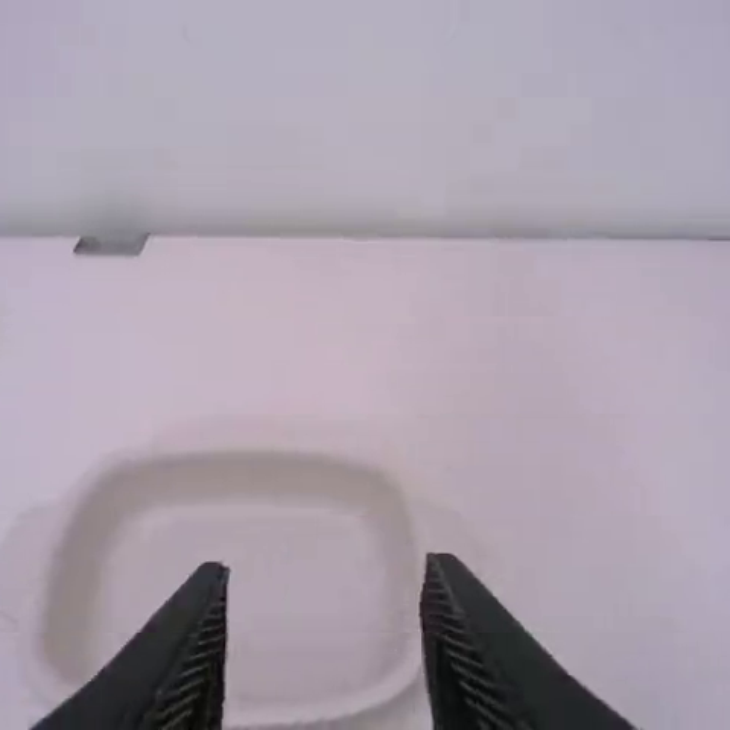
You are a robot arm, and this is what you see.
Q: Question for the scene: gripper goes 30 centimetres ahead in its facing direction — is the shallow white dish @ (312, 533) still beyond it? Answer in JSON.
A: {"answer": false}
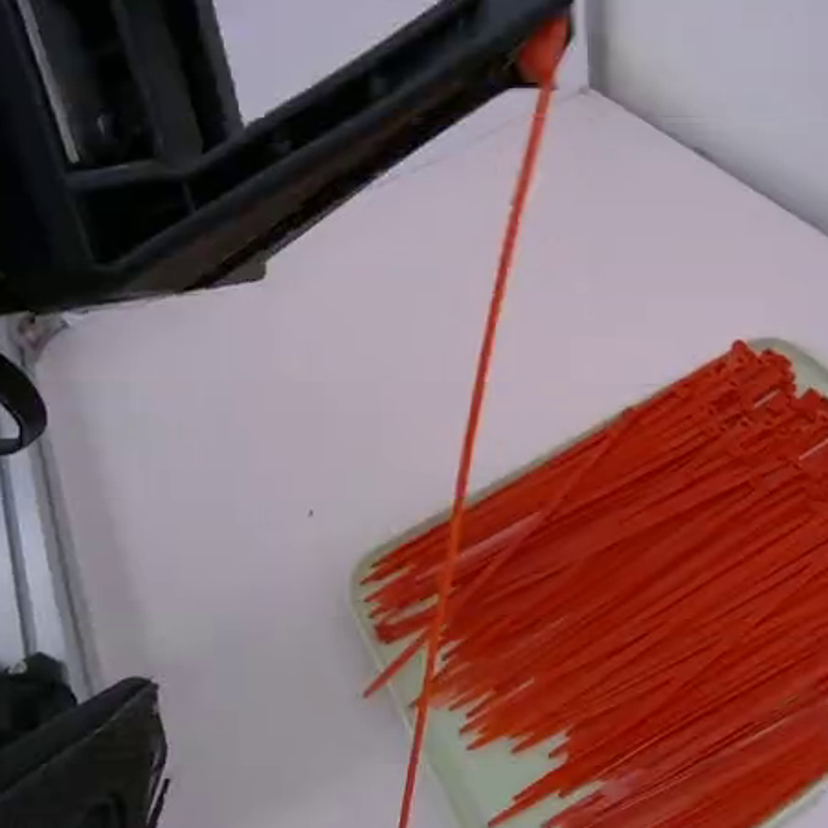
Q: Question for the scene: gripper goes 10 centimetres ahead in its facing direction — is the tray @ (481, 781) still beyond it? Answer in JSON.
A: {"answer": true}
